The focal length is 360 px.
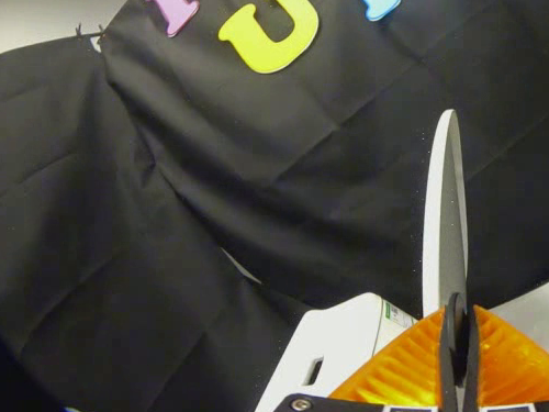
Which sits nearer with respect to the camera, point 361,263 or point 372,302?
point 372,302

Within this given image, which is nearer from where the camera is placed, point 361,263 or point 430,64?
point 430,64

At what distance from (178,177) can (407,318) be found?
3.140 ft

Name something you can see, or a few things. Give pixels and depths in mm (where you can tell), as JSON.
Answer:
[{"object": "white toilet lid", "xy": [444, 211]}, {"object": "white tank", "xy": [325, 354], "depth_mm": 514}]

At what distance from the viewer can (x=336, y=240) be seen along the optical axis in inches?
44.31

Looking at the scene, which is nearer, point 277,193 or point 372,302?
point 372,302

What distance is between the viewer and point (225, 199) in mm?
1217

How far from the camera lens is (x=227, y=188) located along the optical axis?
47.15 inches

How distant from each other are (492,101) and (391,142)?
1.047 ft

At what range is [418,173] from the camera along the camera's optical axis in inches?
37.70

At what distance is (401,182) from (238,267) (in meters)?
0.681

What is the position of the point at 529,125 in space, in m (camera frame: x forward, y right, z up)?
(0.783, 0.691, 0.254)

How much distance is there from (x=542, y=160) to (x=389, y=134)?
466 millimetres

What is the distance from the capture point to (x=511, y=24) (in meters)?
0.710

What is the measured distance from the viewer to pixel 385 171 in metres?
0.994

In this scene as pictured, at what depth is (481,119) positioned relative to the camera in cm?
83.4

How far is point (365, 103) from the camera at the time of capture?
95.2 cm

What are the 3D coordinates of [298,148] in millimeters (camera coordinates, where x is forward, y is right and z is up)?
(1070, 68, 191)
